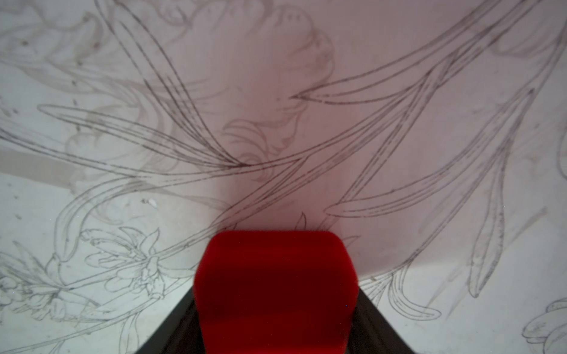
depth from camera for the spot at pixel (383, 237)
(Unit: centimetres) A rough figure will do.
9 cm
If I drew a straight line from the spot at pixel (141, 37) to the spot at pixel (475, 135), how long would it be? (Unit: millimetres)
117 mm
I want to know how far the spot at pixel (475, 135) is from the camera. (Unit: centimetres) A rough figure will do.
8 cm
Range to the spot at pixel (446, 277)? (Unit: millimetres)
104 mm
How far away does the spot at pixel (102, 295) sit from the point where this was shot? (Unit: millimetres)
101 mm
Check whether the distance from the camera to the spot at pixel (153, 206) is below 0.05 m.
No
